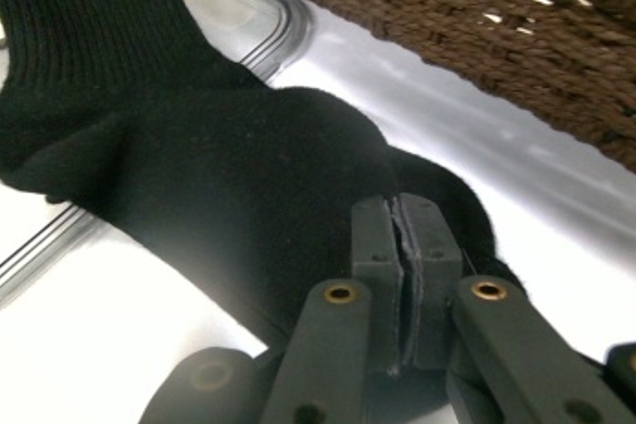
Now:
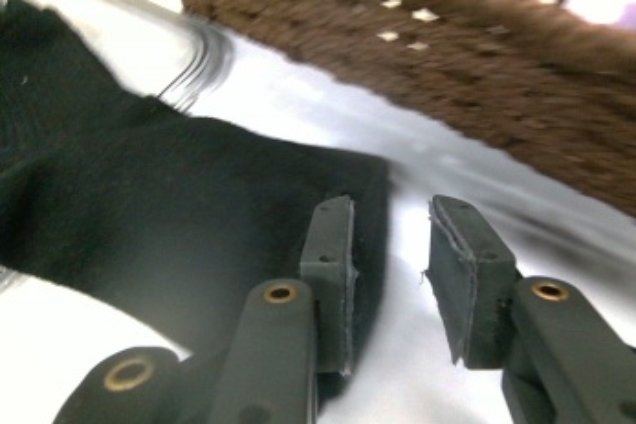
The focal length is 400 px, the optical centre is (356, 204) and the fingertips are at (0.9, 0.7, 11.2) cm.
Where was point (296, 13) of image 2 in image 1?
out of view
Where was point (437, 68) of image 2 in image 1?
[544, 55]
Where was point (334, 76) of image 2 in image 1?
[422, 55]
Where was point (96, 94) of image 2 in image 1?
[186, 49]
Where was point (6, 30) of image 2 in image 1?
out of view
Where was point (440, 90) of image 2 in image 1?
[542, 79]
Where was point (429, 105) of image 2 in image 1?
[526, 93]
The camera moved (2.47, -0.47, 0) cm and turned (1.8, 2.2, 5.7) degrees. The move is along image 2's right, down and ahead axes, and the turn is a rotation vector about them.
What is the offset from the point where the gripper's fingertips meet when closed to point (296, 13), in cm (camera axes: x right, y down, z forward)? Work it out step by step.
In image 1: out of view, so can't triangulate
Depth by eye ≈ 15.7 cm
Right of the camera = (x - centre x) * depth / focal length = (296 - 356) * 15.7 / 400 = -2.4 cm
Down from the camera = (y - centre y) * depth / focal length = (13 - 204) * 15.7 / 400 = -7.5 cm
Offset = (right, down, depth) - fingertips = (-2.4, -7.5, 15.7) - (0.9, 0.7, 11.2) = (-3.3, -8.2, 4.5) cm
Between the fingers? no
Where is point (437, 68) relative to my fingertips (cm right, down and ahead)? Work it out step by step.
In image 1: (544, 55)
Lens distortion: small
Corrected for the turn = (544, 55) rotated by (-1.8, -2.2, -5.7) degrees = (509, 55)
Parallax in x = 509 - 437 = 72 px
Pixels from centre = 509 - 356 = 153 px
Depth = (focal length * move right - pixels from centre * move ahead) / parallax = (400 * 2.47 - 153 * 0) / 72 = (988 - 0) / 72 = 988 / 72 = 13.7 cm
Right of the camera = (x - centre x) * depth / focal length = (437 - 356) * 13.7 / 400 = 2.8 cm
Down from the camera = (y - centre y) * depth / focal length = (68 - 204) * 13.7 / 400 = -4.7 cm
Offset = (right, down, depth) - fingertips = (2.8, -4.7, 13.7) - (0.9, 0.7, 11.2) = (1.9, -5.4, 2.5) cm
Between the fingers? no
